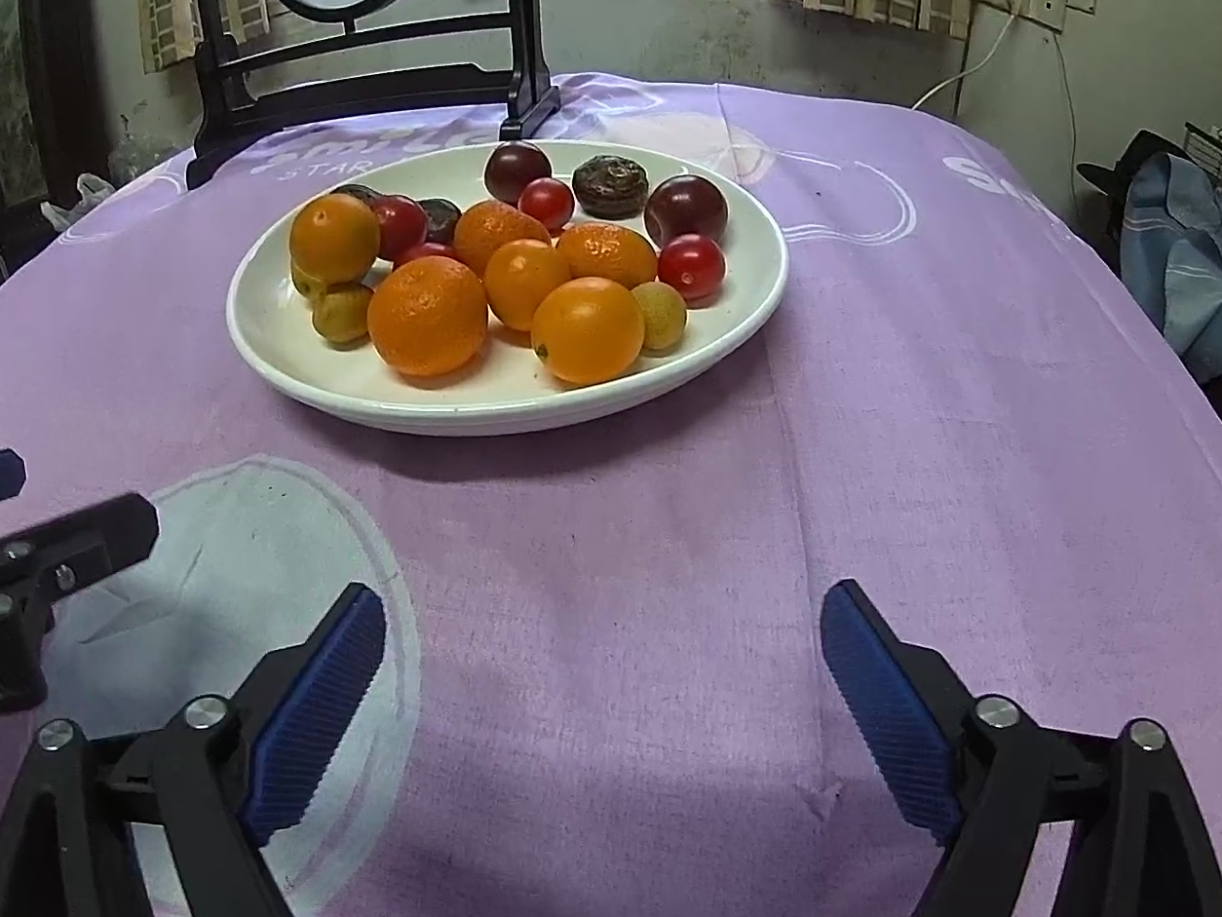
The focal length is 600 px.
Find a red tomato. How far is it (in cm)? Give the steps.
Location: (690, 264)
Endpoints: (666, 244), (718, 287)
Span in pixels = √((718 - 666)² + (287 - 244)²) = 67 px
Physical span ≈ 2.9 cm
Depth = focal length × physical span / span in pixels = 600 × 2.9 / 67 = 26.0 cm
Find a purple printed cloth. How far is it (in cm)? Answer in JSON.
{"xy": [620, 801], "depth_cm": 12.1}
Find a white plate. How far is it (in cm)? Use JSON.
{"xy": [262, 290], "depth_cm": 24.2}
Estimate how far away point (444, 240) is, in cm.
27.2
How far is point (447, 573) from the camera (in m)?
0.17
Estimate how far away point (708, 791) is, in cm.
12.2
